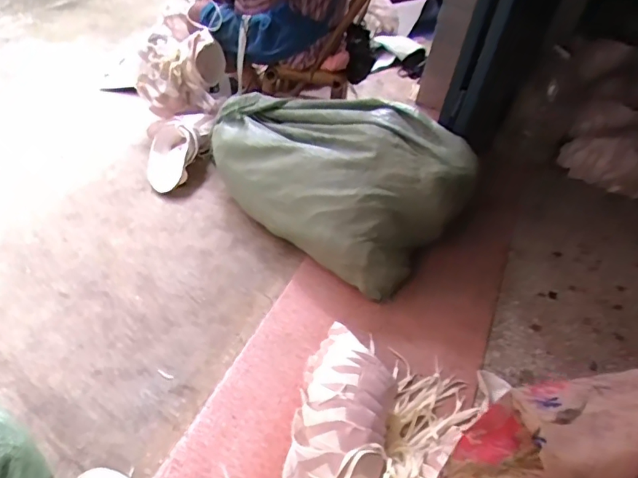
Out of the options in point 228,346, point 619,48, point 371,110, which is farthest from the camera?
point 619,48

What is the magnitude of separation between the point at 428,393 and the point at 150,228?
884 mm

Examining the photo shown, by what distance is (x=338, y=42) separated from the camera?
185.5 cm

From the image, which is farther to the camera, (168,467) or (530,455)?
(168,467)

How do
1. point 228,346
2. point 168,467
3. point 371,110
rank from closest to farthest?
point 168,467
point 228,346
point 371,110

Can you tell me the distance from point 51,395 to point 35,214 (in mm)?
641

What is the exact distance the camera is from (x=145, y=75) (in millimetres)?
1630

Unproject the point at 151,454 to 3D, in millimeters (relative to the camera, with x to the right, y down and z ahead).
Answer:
(-313, 402, 919)

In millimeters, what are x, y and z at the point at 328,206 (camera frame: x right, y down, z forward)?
(23, -78, 1184)

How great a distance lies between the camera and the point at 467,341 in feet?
3.99

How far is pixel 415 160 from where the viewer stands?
117.7cm

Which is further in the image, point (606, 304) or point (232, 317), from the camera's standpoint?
point (606, 304)

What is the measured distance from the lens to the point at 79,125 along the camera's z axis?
1872 mm

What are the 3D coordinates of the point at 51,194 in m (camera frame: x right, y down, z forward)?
(-0.820, -0.136, 1.508)

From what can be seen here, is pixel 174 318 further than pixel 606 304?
No

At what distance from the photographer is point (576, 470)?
26.0 centimetres

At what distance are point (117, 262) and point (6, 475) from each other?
0.66 meters

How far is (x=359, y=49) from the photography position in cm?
200.1

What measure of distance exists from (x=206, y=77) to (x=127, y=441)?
45.08 inches

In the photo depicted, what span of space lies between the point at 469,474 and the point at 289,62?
159.9cm

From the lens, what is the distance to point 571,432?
0.924ft

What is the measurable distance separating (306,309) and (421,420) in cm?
37.0

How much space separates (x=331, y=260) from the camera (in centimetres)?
125.1
